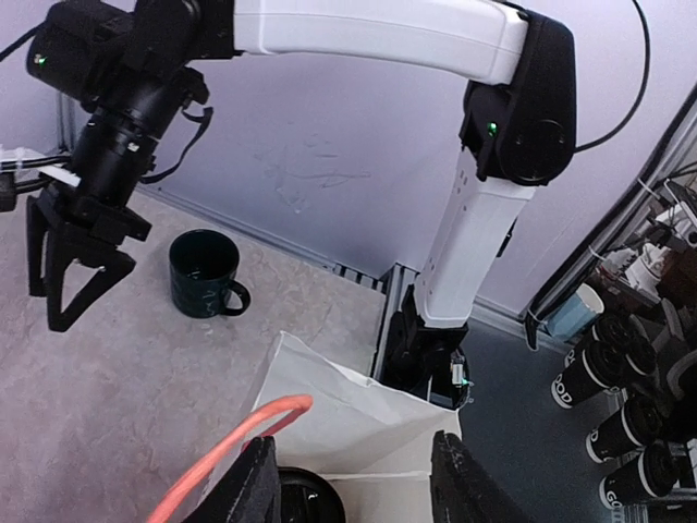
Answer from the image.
Q: Going by depth from the camera, is the spot at (509, 494) the nearer one relative to the spot at (428, 414)?
A: no
Q: Quick sanity check: the spot at (561, 245) more than 130 cm out from the camera?
A: no
Q: Between the bag located at (370, 403) and the spot at (334, 226), which is further from where the shot was taken?
A: the spot at (334, 226)
